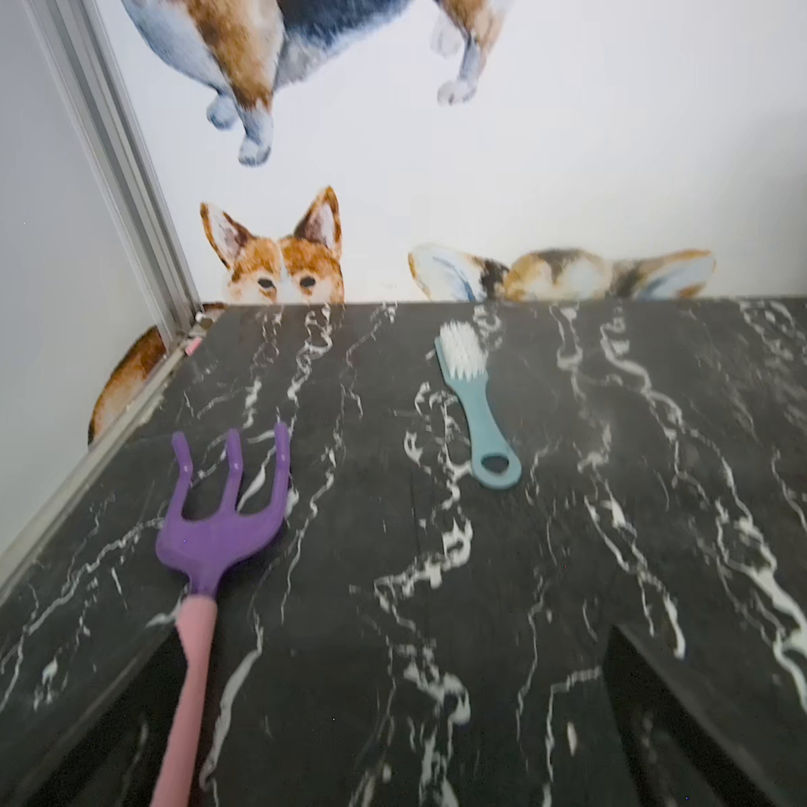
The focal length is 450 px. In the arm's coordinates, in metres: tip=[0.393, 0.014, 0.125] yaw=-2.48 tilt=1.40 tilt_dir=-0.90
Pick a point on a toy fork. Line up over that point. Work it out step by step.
Toy fork: at (222, 518)
Spot straight below the gripper: below the image
Gap right in the image ~ -0.107 m
Gap up in the image ~ 0.124 m
Image right, in the arm's axes = (cos(yaw), sin(yaw)) = (cos(-2.48), sin(-2.48)) = (-0.789, -0.614)
Image up, in the arm's axes = (-sin(yaw), cos(yaw)) = (0.614, -0.789)
Move = gap right * image right + gap up * image up = -0.107 * (-0.789, -0.614) + 0.124 * (0.614, -0.789) = (0.161, -0.032) m
Goal = tip + move = (0.393, 0.014) + (0.161, -0.032) = (0.554, -0.018) m
Length of the move = sqrt(0.161**2 + (-0.032)**2) = 0.164 m
Lined up already (within 0.02 m)? 0.164 >= 0.02, so no
